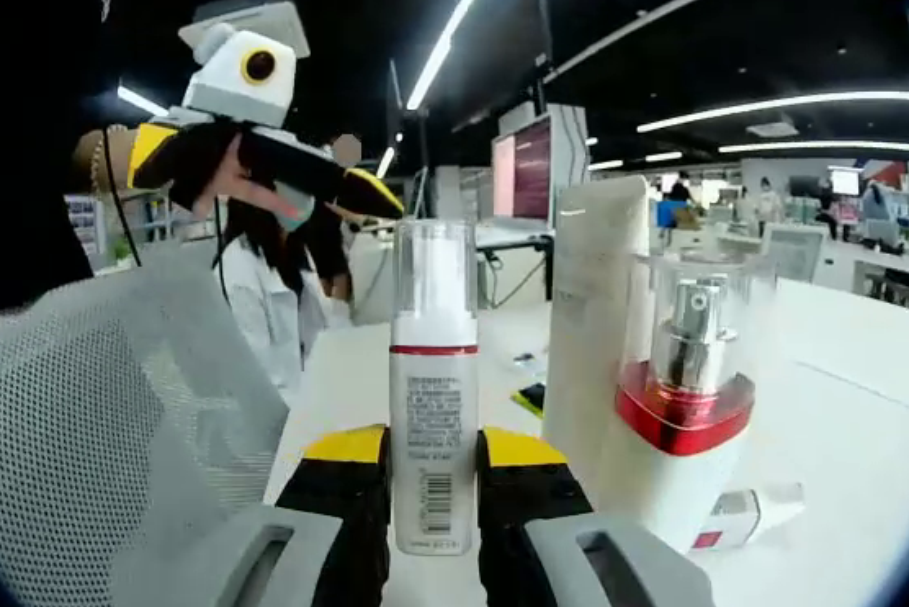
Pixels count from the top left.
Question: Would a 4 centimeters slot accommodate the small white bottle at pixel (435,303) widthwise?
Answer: Yes.

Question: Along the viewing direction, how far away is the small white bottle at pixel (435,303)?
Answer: ~10.0 centimeters.

